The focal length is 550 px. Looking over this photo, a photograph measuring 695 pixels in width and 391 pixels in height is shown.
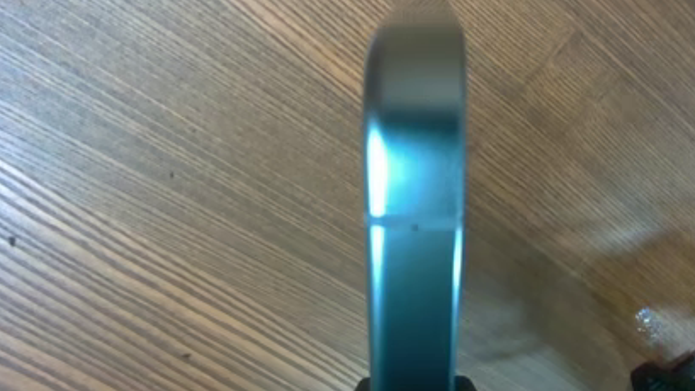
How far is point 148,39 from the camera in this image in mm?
264

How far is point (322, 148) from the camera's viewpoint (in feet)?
0.937

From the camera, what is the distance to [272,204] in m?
0.293

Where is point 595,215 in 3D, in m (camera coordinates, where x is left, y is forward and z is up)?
(-0.146, 0.309, -0.011)

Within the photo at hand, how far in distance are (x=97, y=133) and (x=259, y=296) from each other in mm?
114

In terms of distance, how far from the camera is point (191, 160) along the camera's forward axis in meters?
0.283

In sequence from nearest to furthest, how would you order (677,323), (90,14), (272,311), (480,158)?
(90,14) → (480,158) → (272,311) → (677,323)

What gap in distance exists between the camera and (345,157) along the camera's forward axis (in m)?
0.288

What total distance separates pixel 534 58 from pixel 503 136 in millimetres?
43

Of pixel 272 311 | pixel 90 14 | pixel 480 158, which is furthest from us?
pixel 272 311

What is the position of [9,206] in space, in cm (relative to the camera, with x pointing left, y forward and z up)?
(16.0, 28.5, -0.6)

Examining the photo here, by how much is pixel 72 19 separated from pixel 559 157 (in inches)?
9.71

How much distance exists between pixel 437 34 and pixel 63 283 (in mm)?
293

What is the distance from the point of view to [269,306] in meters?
0.313

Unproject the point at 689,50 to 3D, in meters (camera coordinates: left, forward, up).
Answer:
(-0.187, 0.281, 0.080)

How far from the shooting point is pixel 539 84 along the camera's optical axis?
282mm

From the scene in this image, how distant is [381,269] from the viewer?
2.37 inches

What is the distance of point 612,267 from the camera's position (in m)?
0.322

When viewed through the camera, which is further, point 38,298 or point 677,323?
point 677,323

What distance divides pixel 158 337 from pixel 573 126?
255mm

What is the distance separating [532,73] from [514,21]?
29 millimetres

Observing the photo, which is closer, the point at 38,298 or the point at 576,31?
the point at 576,31

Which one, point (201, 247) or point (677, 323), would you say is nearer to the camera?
point (201, 247)
